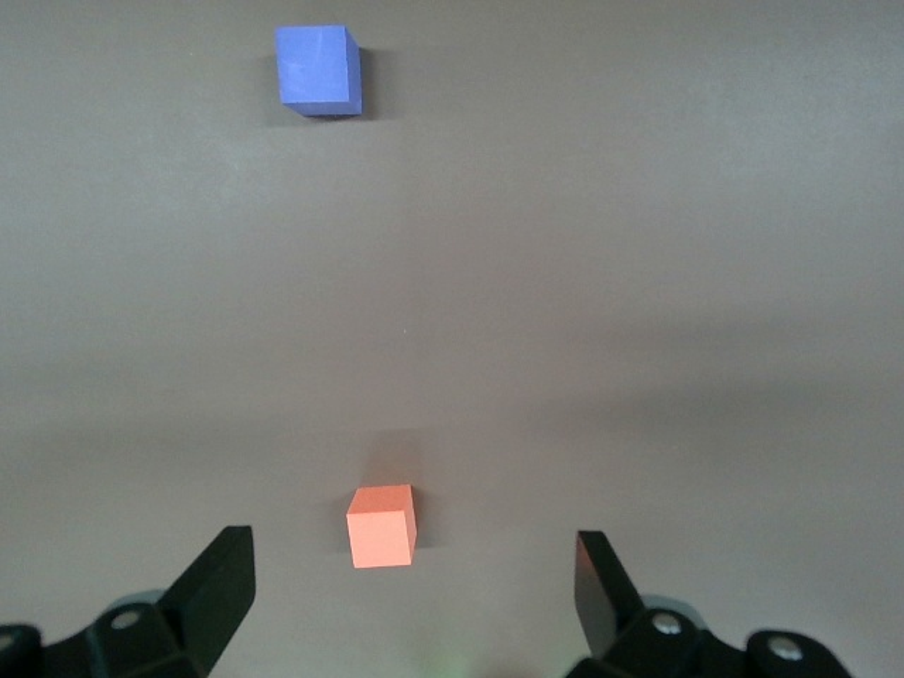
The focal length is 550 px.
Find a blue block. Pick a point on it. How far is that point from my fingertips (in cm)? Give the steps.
Where the fingertips would meet: at (419, 540), depth ~ 16.4 cm
Blue block: at (318, 57), depth ~ 46.1 cm
Forward = object depth - fingertip depth = 46.1 - 16.4 = 29.7 cm
Right of the fingertips ~ -10.6 cm
Down from the fingertips ~ -30.1 cm
Straight-line distance = sqrt(forward**2 + right**2 + down**2) = sqrt(29.7**2 + (-10.6)**2 + (-30.1)**2) = 43.6 cm
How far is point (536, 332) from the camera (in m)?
0.571
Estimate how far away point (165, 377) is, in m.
0.589
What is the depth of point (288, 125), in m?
0.529
